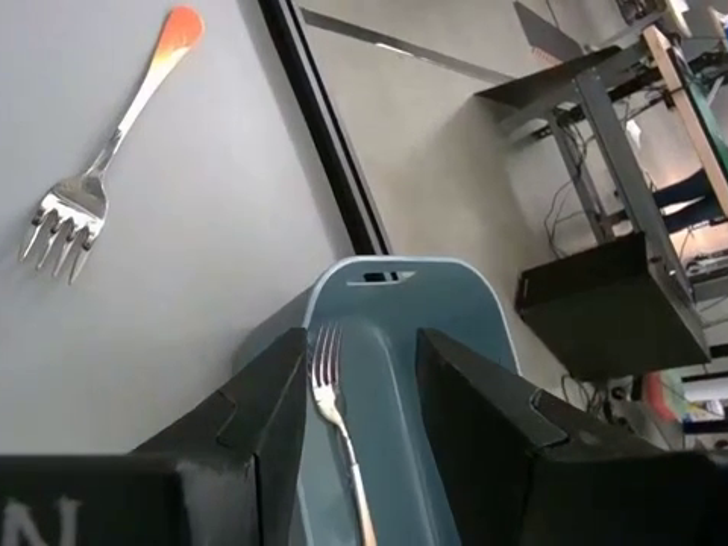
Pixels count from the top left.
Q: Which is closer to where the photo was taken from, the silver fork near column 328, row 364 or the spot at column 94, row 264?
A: spot at column 94, row 264
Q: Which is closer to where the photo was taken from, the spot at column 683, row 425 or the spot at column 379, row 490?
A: spot at column 379, row 490
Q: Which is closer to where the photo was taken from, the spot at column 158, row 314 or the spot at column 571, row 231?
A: spot at column 158, row 314
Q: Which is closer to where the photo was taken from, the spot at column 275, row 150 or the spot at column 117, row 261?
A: spot at column 117, row 261
